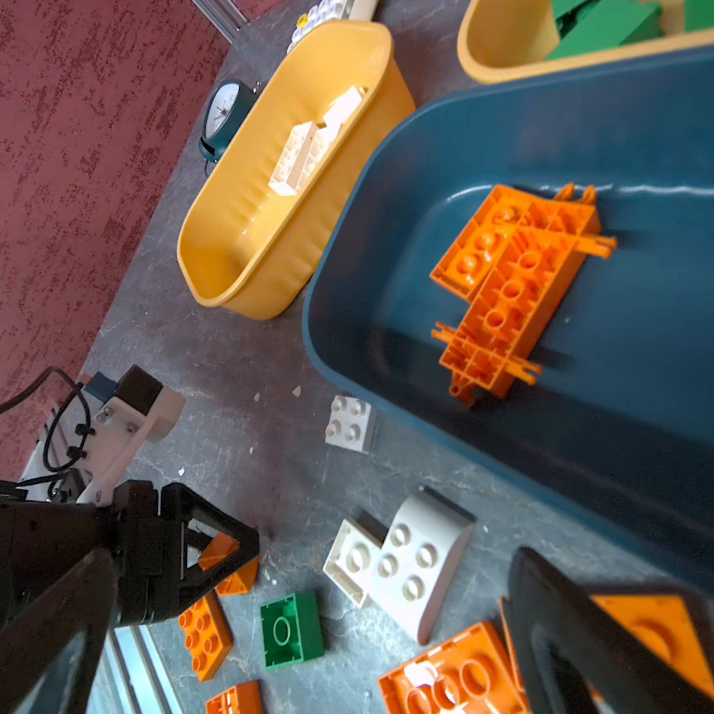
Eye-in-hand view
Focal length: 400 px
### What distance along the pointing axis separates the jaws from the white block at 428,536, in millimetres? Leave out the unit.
79

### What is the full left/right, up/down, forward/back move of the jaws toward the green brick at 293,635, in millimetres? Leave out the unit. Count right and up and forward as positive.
[-7, -160, +80]

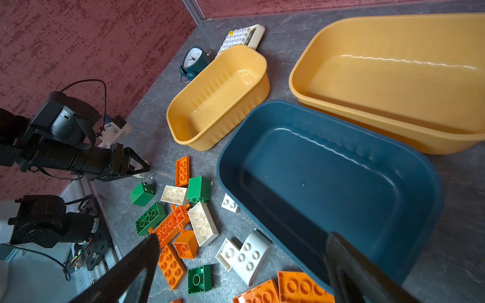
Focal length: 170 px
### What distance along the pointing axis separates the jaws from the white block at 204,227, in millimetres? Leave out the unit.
141

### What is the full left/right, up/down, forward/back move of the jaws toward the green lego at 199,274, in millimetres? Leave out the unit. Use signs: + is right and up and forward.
[-65, -199, +95]

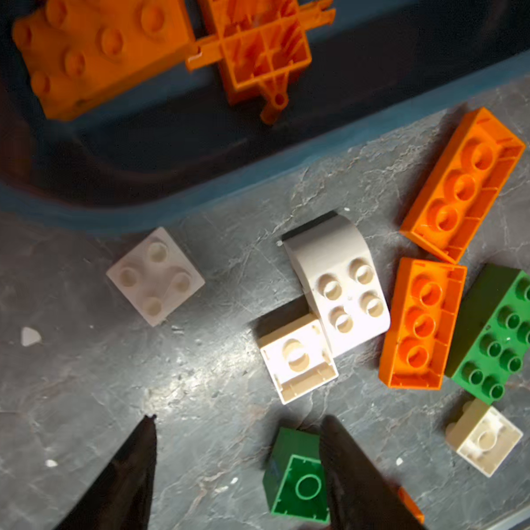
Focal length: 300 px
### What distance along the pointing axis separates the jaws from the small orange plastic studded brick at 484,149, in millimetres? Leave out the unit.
93

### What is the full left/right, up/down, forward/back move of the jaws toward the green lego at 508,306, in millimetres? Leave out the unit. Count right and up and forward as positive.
[+139, +0, +64]

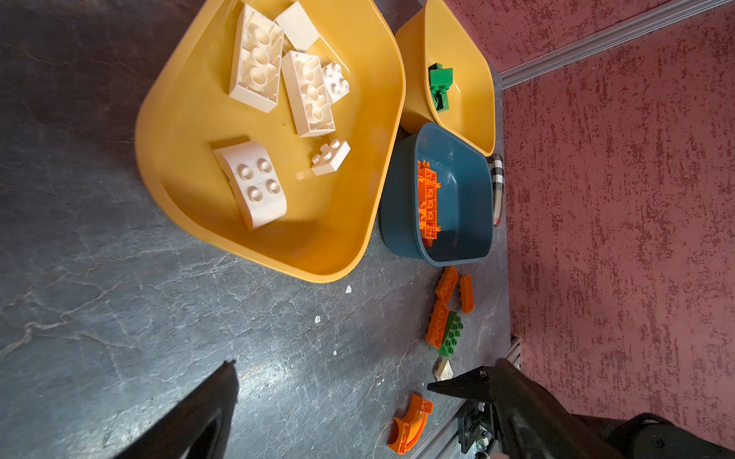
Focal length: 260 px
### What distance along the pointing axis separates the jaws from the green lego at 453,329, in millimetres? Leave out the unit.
250

